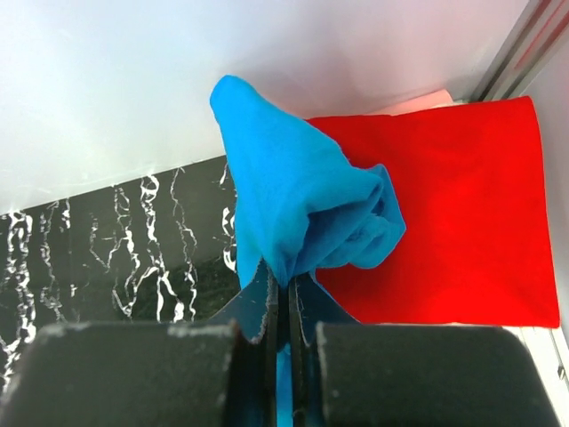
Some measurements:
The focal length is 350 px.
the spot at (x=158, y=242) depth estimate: 452 mm
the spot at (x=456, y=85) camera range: 376 mm
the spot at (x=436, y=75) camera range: 347 mm
